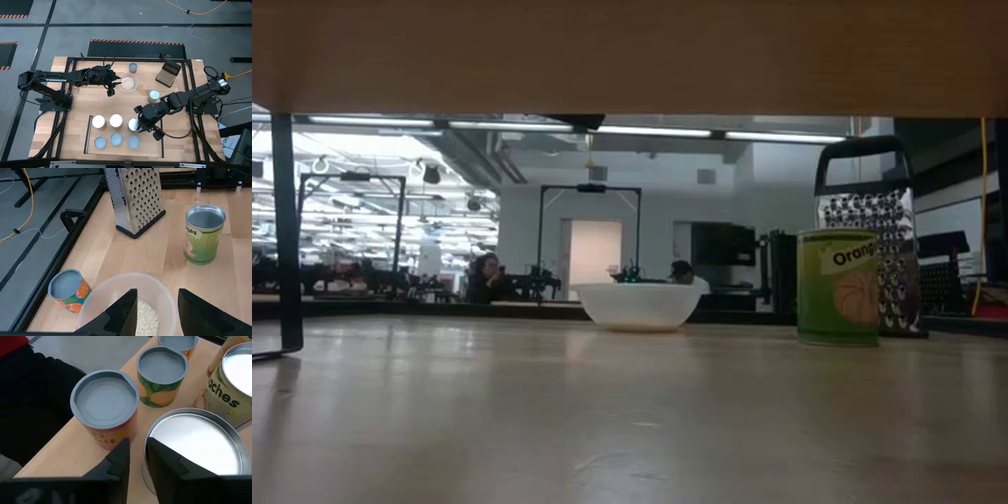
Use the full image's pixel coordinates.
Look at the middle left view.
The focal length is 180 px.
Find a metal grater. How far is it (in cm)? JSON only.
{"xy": [134, 196], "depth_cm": 38.5}
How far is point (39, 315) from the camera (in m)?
0.36
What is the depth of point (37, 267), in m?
1.68
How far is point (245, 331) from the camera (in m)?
0.06
